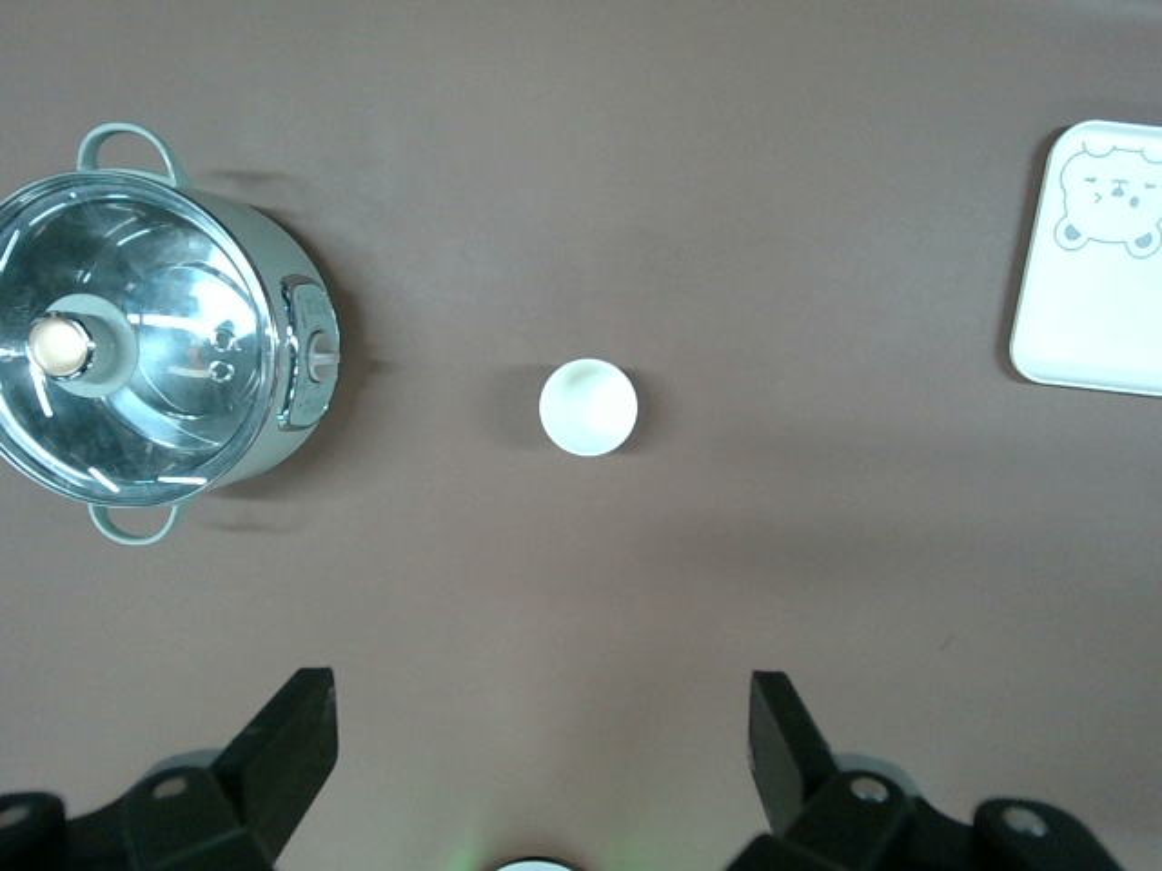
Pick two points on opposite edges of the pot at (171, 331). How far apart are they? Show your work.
Physical size ≈ 25.9 cm
Edge pixels: (33, 480), (241, 205)
Size in pixels = √((241 - 33)² + (480 - 205)²) = 345 px
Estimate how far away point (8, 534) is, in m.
0.67
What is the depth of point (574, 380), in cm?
56.2
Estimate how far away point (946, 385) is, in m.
0.63
